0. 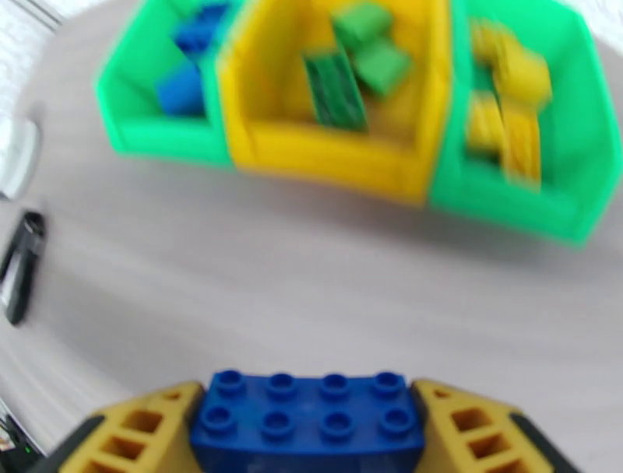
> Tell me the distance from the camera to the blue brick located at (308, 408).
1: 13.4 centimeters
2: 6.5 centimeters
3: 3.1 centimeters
2: 6.5 centimeters
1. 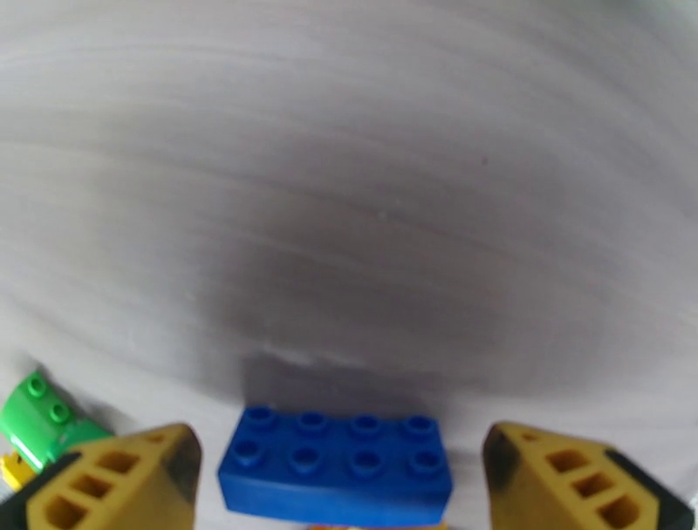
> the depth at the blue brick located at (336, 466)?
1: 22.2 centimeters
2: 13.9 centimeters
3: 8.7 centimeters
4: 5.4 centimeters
3: 8.7 centimeters
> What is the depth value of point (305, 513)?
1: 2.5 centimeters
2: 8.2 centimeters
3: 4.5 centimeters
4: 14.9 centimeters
2: 8.2 centimeters
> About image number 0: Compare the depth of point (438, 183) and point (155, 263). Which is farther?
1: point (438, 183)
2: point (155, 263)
2: point (155, 263)
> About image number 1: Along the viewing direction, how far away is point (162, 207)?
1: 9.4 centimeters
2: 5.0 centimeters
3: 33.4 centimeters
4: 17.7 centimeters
1: 9.4 centimeters
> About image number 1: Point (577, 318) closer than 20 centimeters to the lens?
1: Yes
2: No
1: Yes
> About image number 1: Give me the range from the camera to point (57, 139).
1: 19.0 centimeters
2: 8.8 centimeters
2: 8.8 centimeters
